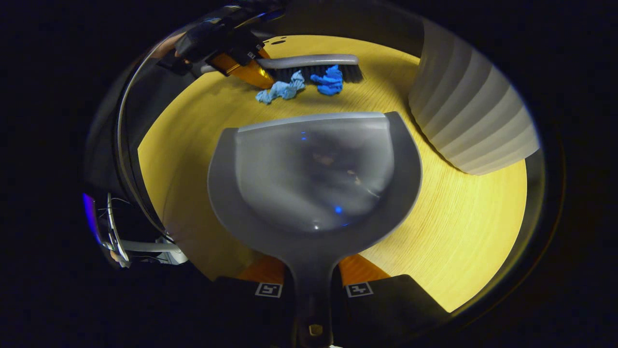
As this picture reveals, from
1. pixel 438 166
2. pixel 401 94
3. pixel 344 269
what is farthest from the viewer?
pixel 401 94

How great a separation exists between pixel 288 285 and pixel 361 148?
0.485 ft

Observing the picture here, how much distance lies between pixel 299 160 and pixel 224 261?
6.05 inches

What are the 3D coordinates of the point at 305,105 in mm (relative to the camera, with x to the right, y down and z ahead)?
(-6, -102, 171)

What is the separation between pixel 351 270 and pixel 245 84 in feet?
1.062

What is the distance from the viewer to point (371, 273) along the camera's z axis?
79mm

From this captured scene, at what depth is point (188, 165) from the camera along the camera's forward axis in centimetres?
17.7

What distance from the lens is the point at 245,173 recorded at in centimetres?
15.7

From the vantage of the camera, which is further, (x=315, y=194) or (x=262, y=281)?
(x=315, y=194)

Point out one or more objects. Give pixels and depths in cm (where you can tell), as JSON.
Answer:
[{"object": "dustpan", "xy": [314, 179], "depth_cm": 14.9}, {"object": "pale blue ball", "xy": [282, 90], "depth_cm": 17.3}, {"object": "bin", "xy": [468, 116]}]

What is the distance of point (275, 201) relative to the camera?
148mm

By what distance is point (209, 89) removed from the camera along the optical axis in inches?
9.48

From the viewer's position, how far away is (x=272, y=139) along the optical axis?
15.9cm

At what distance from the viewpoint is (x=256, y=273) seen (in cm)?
8.3

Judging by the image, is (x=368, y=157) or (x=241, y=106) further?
(x=241, y=106)

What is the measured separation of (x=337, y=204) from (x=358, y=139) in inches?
3.03

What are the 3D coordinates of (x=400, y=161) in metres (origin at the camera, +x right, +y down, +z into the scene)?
(0.089, -0.018, 0.133)

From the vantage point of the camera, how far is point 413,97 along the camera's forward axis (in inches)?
4.97
